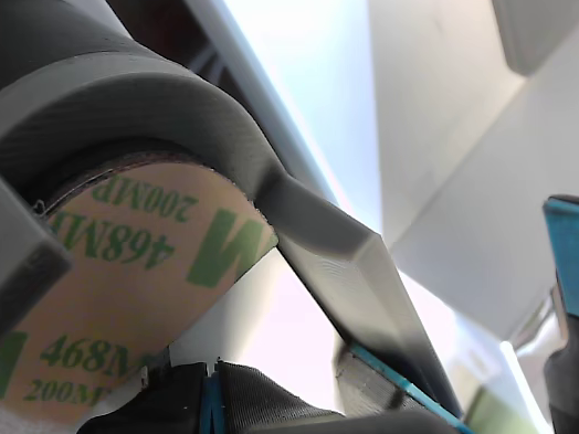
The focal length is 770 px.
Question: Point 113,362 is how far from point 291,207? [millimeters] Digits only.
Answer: 38

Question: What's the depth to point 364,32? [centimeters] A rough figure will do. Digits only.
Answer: 27

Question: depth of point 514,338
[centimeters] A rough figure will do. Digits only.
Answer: 31

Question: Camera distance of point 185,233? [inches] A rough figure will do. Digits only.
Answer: 4

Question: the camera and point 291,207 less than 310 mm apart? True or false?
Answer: true

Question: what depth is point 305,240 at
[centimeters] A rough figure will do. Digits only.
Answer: 12

